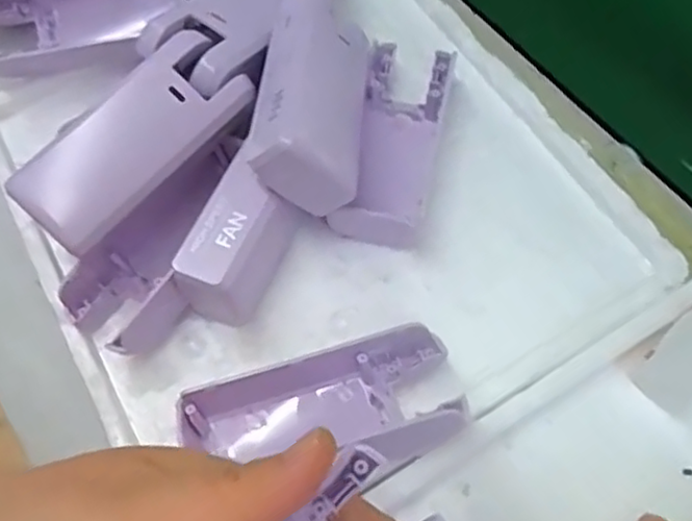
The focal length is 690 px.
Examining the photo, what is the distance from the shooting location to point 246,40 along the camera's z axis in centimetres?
31.2

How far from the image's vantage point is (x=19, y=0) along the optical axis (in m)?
0.363

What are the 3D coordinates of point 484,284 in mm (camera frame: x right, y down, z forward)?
(63, 11, 311)

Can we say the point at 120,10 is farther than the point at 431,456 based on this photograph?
Yes

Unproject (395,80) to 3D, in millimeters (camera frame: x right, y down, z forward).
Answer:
(26, -95, 364)

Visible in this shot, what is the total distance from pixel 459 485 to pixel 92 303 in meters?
0.177

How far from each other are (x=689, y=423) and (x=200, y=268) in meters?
0.206

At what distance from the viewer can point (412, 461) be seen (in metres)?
0.273

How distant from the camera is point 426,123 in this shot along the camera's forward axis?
0.351 metres

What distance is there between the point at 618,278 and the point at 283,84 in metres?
0.169

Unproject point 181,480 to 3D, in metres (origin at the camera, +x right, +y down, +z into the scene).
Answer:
(-0.042, 0.057, 0.176)

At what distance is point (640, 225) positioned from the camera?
31.2 cm

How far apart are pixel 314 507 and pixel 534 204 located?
0.616 ft

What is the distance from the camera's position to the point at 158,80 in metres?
0.291

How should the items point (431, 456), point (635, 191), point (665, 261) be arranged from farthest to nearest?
point (635, 191) > point (665, 261) > point (431, 456)

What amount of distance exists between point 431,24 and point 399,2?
0.026m

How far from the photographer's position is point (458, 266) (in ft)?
1.037

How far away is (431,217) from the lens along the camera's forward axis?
1.062 feet

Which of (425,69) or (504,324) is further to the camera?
(425,69)

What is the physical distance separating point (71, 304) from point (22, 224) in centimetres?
5.5

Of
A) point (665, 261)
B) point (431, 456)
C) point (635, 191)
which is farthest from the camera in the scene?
point (635, 191)

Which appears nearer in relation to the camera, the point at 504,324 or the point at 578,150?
the point at 504,324

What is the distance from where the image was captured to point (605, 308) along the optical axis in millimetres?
297
